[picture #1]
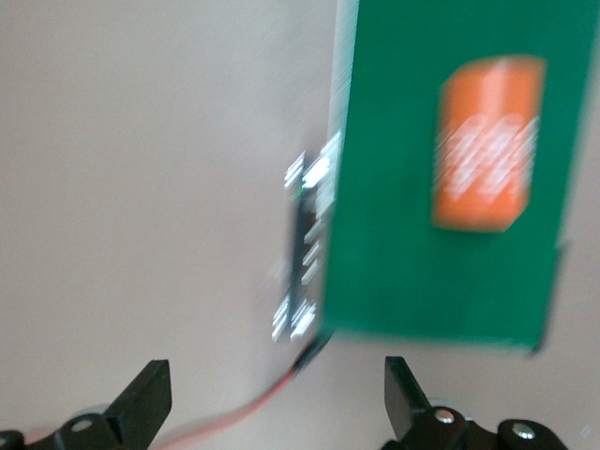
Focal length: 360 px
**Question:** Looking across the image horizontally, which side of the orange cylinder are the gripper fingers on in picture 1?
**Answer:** left

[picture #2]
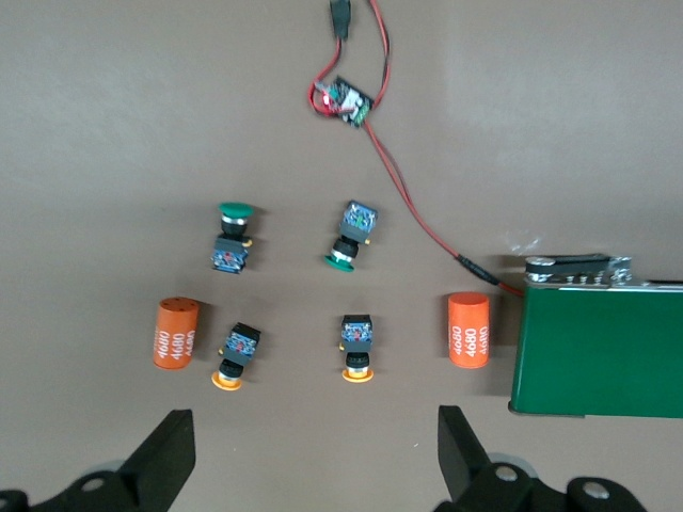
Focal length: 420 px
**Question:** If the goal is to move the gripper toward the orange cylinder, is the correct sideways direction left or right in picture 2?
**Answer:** left

